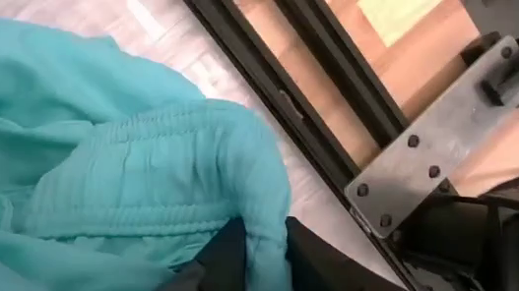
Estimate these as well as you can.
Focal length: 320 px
In its own frame, the gripper should go toward the turquoise cloth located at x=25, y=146 by 118 mm left and 13 mm up.
Relative to the camera, the turquoise cloth sits at a depth of 164 mm.
